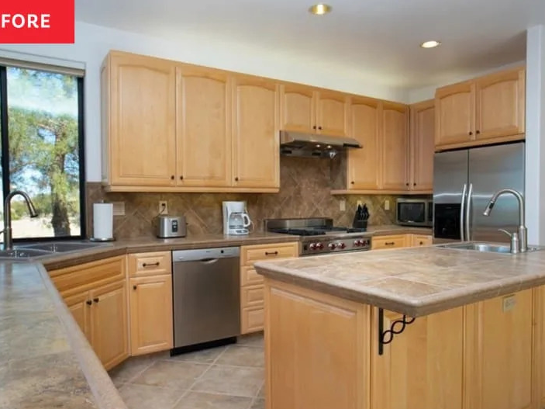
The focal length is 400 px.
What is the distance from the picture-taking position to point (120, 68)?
9.81 ft

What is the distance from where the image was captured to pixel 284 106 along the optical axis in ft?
12.4

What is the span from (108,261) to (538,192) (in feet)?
10.9

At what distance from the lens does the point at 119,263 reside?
2747 mm

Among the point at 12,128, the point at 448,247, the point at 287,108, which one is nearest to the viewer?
the point at 448,247

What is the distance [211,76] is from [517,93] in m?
2.59

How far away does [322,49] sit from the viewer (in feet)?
12.4

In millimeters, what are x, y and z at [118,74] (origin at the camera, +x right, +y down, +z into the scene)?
(-1158, -978, 2982)

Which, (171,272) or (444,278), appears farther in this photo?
(171,272)

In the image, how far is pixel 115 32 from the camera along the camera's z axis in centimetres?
327

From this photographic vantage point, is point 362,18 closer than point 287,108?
Yes

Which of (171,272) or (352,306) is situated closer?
(352,306)

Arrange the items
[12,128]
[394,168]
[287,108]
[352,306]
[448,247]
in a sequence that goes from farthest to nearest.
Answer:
[394,168] → [287,108] → [12,128] → [448,247] → [352,306]

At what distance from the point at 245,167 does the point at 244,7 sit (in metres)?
1.28

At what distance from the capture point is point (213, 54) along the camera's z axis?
373 centimetres

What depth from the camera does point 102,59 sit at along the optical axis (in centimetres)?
321

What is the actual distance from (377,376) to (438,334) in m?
0.37

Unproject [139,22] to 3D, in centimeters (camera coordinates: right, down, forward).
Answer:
(-104, -143, 313)

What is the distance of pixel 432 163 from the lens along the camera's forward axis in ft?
14.7

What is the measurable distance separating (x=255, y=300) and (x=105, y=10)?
2.51 meters

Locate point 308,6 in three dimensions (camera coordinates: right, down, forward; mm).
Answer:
(256, -1423, 2897)

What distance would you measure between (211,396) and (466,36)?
3456 millimetres

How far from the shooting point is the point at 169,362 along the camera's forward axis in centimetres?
294
